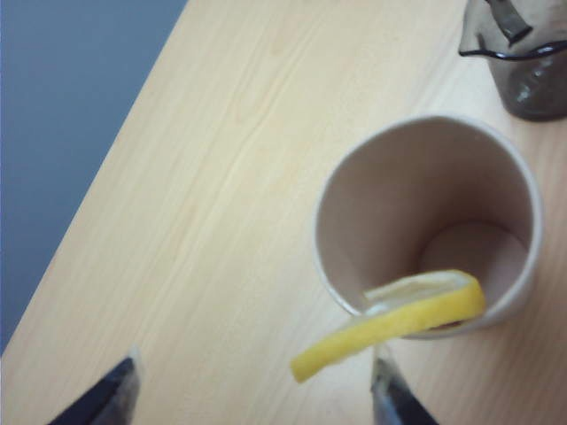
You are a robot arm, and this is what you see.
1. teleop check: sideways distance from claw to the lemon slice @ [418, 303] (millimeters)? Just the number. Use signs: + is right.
41
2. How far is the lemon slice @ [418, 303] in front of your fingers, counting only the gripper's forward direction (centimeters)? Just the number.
1.4
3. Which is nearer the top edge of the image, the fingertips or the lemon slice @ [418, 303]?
the lemon slice @ [418, 303]
